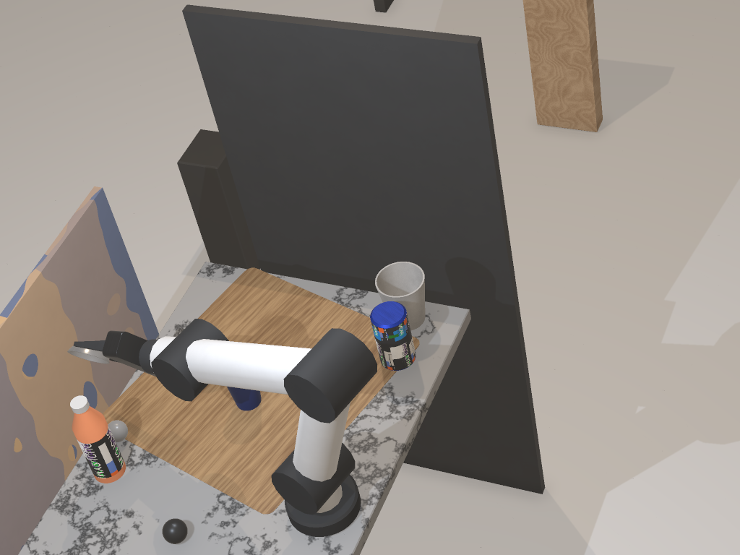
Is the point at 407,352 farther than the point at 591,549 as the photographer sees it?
No

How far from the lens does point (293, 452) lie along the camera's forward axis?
254.1cm

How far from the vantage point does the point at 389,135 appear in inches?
114.70

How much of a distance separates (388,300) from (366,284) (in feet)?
1.48

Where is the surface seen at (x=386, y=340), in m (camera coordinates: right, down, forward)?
(0.030, 0.111, 2.753)

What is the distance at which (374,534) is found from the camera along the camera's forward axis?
3566 mm

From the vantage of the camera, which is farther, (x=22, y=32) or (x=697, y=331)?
(x=22, y=32)

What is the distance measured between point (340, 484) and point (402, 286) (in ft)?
1.58

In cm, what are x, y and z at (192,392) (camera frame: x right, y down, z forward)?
(-29.5, 19.2, 257.5)

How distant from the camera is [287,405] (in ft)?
9.18

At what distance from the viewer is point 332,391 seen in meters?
2.23

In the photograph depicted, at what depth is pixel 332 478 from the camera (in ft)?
8.27

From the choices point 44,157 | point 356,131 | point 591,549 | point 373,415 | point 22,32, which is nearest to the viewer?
point 373,415

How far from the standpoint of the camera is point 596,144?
4389 millimetres

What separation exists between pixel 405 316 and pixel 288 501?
40.3cm

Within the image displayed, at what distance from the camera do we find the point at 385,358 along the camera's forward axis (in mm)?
2794

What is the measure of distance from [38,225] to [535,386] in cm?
162.4
